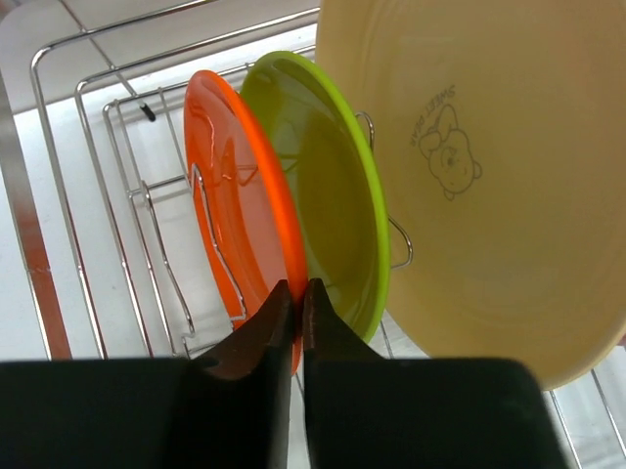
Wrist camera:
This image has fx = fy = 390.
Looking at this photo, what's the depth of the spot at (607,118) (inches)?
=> Roughly 3.7 inches.
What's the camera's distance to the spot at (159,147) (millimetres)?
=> Roughly 283 millimetres from the viewpoint.
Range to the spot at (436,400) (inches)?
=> 1.2 inches.
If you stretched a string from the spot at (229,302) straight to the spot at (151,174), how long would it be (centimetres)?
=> Estimated: 11.4 centimetres.
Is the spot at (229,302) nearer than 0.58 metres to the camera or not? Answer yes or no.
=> Yes
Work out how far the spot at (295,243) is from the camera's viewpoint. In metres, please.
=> About 0.131 metres.
